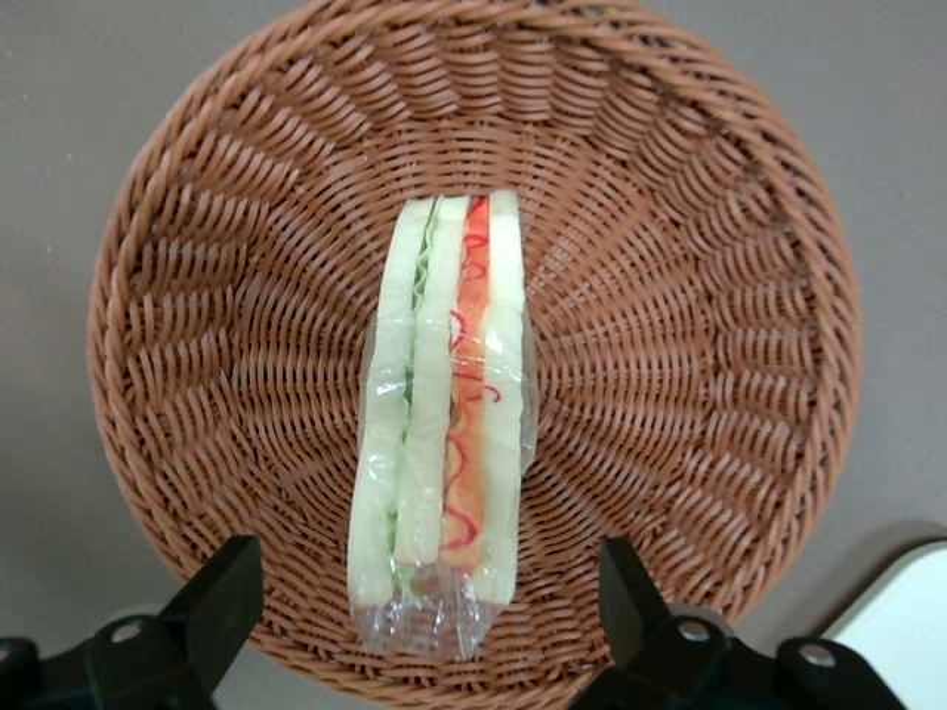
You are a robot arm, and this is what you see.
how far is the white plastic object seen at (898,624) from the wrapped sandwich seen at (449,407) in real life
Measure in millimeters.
286
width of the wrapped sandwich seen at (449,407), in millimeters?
53
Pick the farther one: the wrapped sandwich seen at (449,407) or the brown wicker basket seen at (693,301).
brown wicker basket
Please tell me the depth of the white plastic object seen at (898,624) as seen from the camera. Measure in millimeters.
296
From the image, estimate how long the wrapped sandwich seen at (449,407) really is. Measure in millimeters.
151
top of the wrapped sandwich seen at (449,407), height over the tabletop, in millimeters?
131
